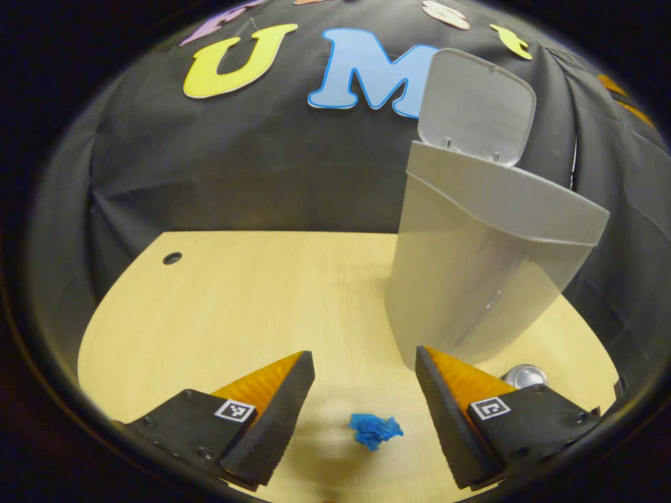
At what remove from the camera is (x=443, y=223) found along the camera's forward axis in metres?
0.18

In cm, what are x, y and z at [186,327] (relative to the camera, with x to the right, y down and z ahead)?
(-25.7, 14.2, 29.8)

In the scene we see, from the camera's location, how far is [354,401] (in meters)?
0.22

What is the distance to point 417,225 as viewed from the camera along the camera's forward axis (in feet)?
0.79

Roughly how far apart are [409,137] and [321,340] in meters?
0.57

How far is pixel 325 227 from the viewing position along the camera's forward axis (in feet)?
2.10

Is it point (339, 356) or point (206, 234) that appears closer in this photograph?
point (339, 356)

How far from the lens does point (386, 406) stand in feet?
0.69

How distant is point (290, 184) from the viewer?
0.56m

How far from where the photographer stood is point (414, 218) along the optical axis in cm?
24.7

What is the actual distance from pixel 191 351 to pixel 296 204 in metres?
0.48

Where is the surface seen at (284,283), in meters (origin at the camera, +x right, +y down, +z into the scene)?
(-0.100, 0.069, 0.419)

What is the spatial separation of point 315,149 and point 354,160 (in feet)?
0.35

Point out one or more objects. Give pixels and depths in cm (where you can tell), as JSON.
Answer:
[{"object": "crumpled paper", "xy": [374, 429]}, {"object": "table", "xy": [251, 293], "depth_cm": 38.7}]

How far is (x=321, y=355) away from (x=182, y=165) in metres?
0.65

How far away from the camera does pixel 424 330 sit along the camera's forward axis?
8.45 inches

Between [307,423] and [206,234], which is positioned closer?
[307,423]

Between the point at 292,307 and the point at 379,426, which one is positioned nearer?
the point at 379,426
